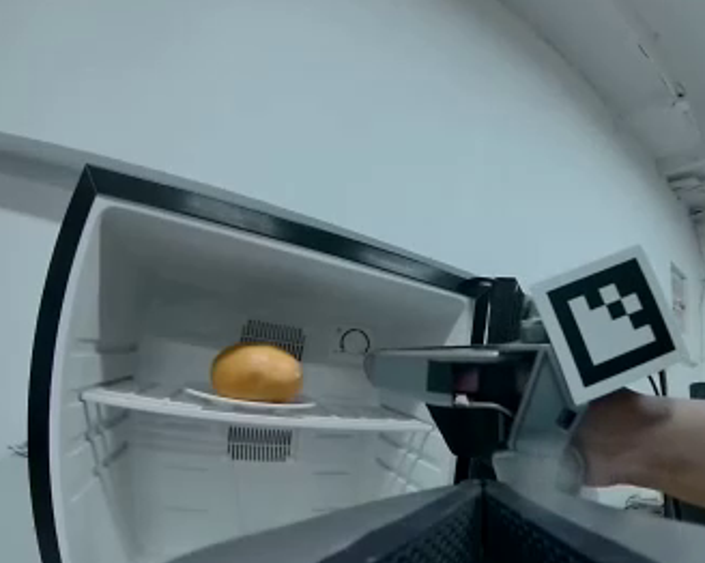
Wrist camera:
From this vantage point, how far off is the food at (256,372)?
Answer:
Around 319 millimeters.
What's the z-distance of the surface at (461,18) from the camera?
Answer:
Around 1237 millimeters.
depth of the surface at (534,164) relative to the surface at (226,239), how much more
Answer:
Around 932 millimeters.
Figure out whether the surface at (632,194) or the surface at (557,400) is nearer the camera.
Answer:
The surface at (557,400).
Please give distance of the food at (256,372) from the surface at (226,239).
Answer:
Around 124 millimeters.
